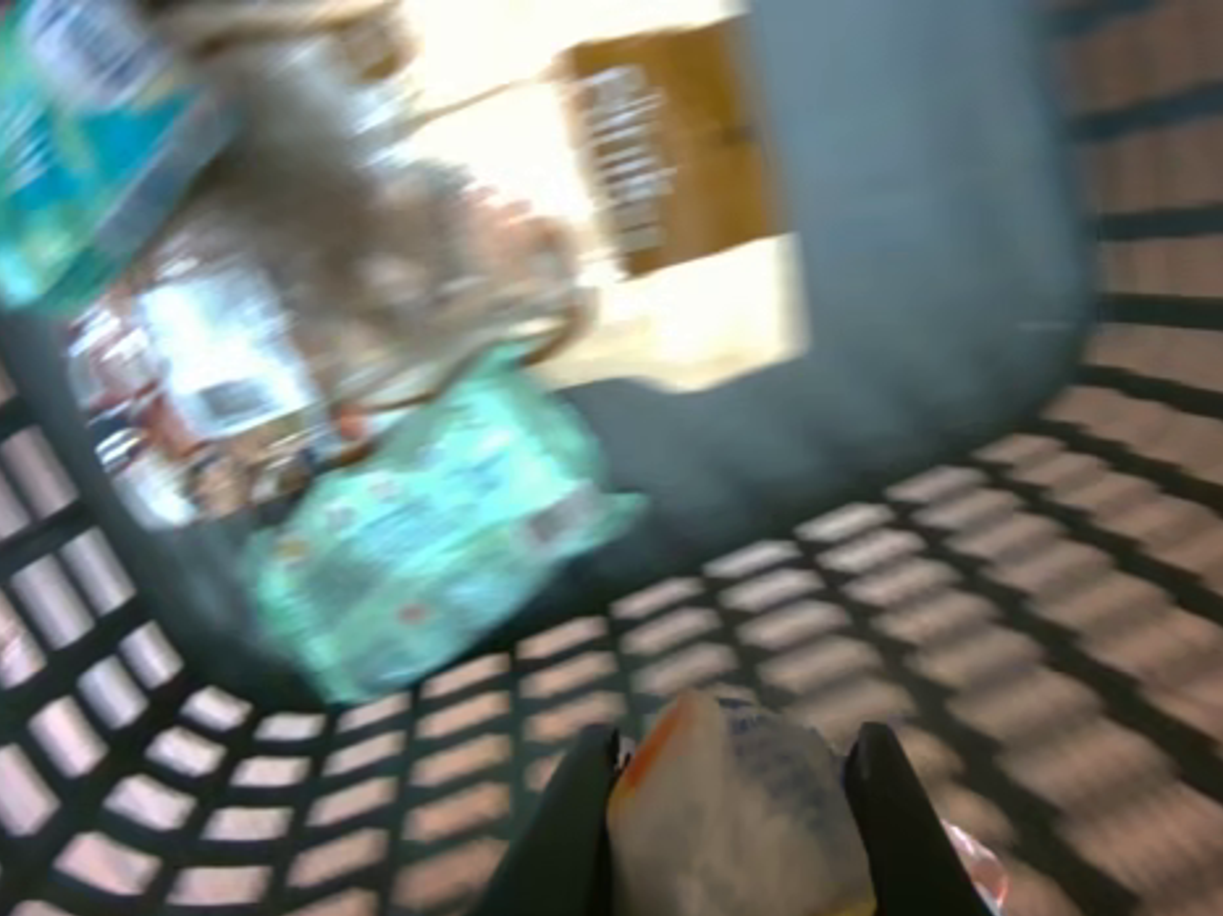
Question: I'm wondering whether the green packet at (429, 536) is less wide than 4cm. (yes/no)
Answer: no

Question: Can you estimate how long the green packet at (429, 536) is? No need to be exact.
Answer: 13cm

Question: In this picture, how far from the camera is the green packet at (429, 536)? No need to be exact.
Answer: 28cm

